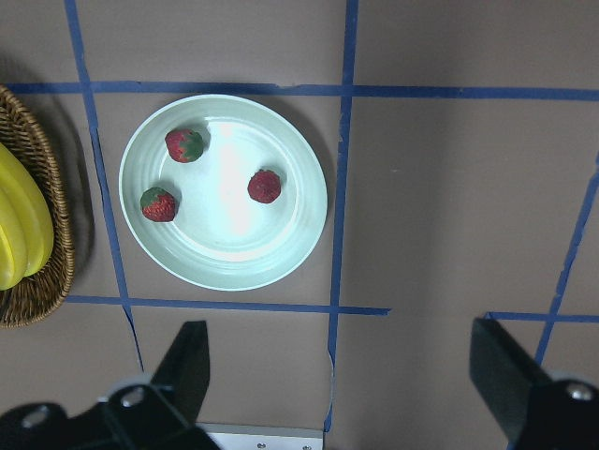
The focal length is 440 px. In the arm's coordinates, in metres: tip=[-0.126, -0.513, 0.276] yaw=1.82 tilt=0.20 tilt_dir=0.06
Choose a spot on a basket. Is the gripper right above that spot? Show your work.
Basket: pixel (63, 243)
Spot straight below the gripper: (335, 149)
Offset right in the picture ≈ -0.267 m
Offset up in the picture ≈ -0.082 m
Picture right, in the arm's axes = (cos(yaw), sin(yaw)) = (cos(1.82), sin(1.82)) = (-0.247, 0.969)
Picture up, in the arm's axes = (-sin(yaw), cos(yaw)) = (-0.969, -0.247)
Move = offset right × picture right + offset up × picture up = -0.267 × (-0.247, 0.969) + (-0.082) × (-0.969, -0.247) = (0.145, -0.238) m
Goal = tip + move = (-0.126, -0.513) + (0.145, -0.238) = (0.019, -0.751) m
Length of the move = √(0.145² + (-0.238)²) = 0.279 m
Lined up (within 0.02 m)? 0.279 ≥ 0.02, so no
